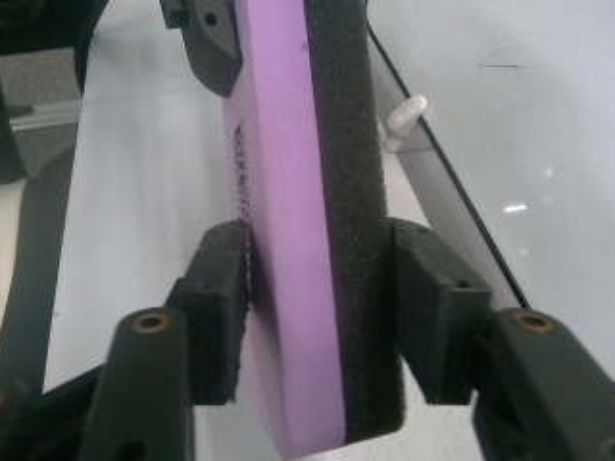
- Determine the additional camera distance of the whiteboard seen at (564, 123) over the surface at (502, 427). Reply in plain English.
- The depth of the whiteboard seen at (564, 123) minus the depth of the surface at (502, 427) comes out to 10.4 centimetres.
- From the camera's point of view, is the eraser seen at (314, 239) or the surface at (133, 108) farther away? Reply in plain English.
- Of the surface at (133, 108) and the eraser seen at (314, 239), the more remote from the camera is the surface at (133, 108).
- Work out how far the eraser seen at (314, 239) is from the whiteboard seen at (564, 123). Reply in plain English.
- The eraser seen at (314, 239) and the whiteboard seen at (564, 123) sit about 13.9 centimetres from each other.
- Quick one: the surface at (129, 168) or the surface at (291, 354), which is farther out from the camera? Reply in plain English.
- In terms of distance to the camera, between the surface at (291, 354) and the surface at (129, 168) the larger belongs to the surface at (129, 168).
- What's the depth of the surface at (541, 68) in this frame? Reply in plain English.
- In camera coordinates, the surface at (541, 68) has a depth of 18.6 centimetres.
